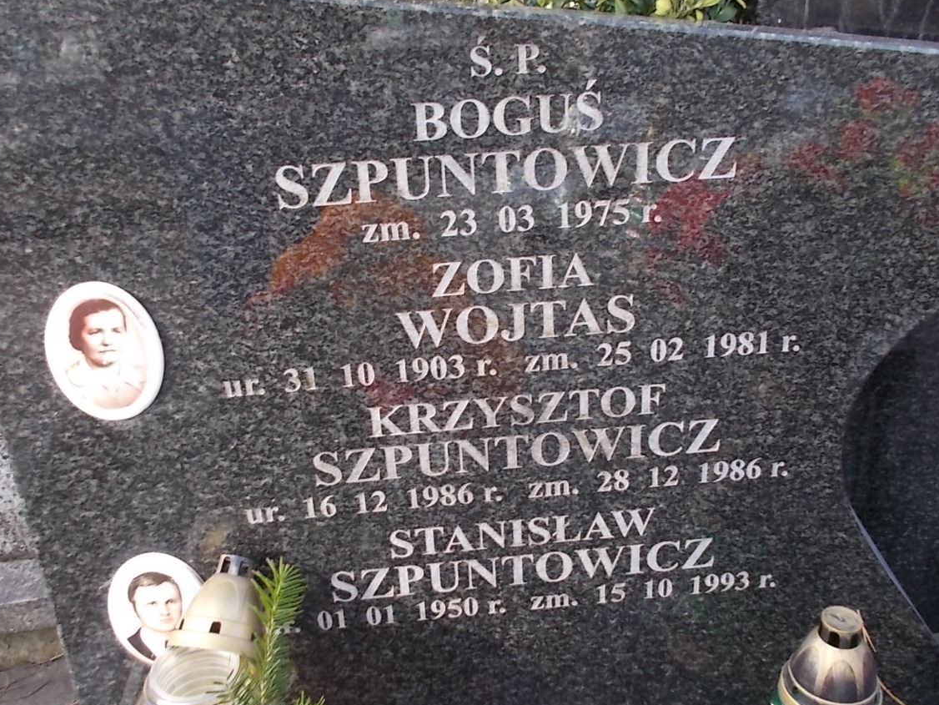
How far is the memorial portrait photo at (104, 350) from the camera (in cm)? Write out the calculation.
Endpoints: (104, 282), (104, 420)
True span ≈ 11.1 cm
Span in pixels = 420 − 282 = 138 px
Focal length ≈ 1000 px
Distance = focal length × true span / span in pixels = 1000 × 11.1 / 138 = 80.4 cm
